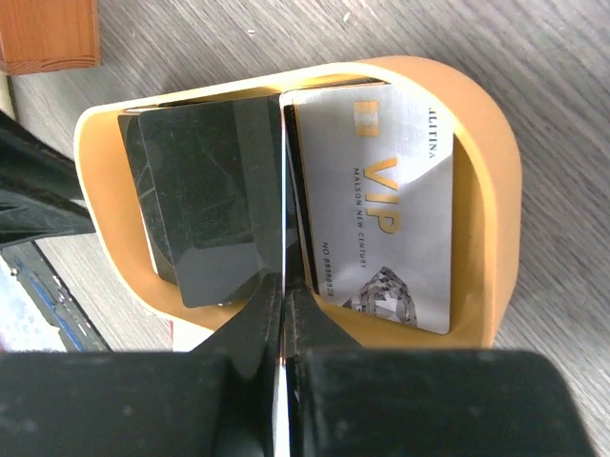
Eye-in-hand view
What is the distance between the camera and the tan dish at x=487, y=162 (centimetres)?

8.9 centimetres

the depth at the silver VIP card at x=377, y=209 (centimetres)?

14.0 centimetres

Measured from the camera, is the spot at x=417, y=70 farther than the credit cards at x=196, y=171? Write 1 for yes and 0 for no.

0

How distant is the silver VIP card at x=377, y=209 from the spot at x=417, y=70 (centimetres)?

4.9 centimetres

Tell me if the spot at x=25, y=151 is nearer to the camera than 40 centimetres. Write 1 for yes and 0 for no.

1

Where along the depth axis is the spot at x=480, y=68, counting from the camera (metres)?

0.119 metres

